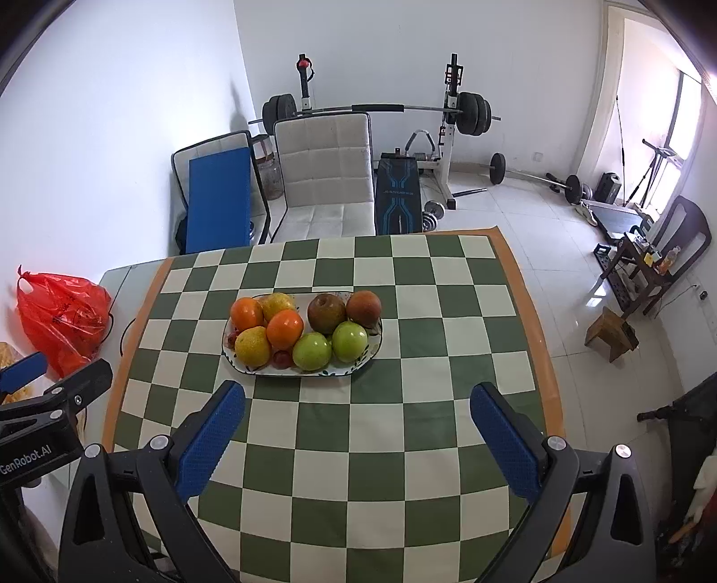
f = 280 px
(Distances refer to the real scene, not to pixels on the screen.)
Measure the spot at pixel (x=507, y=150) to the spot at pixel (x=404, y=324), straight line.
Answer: Looks like 241.6 cm.
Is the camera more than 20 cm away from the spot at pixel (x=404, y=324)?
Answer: Yes
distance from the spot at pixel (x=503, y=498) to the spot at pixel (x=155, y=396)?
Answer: Around 62.6 cm.
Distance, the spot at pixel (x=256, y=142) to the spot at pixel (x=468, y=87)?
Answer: They're about 168.2 cm apart.
